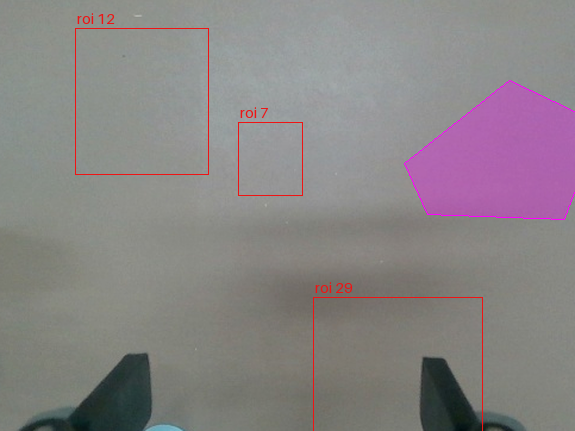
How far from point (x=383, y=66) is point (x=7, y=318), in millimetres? around 558 mm
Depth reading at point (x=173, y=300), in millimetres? around 585 mm
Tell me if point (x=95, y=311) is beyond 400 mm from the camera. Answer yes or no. yes
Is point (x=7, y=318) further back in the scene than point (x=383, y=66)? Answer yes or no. yes
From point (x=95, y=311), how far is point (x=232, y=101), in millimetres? around 312 mm
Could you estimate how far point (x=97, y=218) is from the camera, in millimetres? around 575 mm
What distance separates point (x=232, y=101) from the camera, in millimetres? around 540 mm
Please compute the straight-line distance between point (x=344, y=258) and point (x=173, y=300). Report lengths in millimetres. around 218 mm
